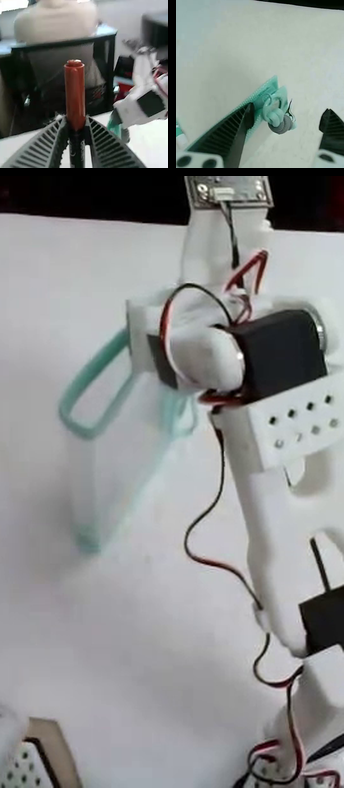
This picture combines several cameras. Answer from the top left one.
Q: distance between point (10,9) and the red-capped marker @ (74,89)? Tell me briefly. roughly 198.6 centimeters
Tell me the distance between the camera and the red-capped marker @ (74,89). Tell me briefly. Depth: 11.5 centimeters.
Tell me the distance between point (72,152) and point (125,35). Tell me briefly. I get 240.9 centimeters.
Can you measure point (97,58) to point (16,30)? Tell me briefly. It comes to 42.8 centimeters.
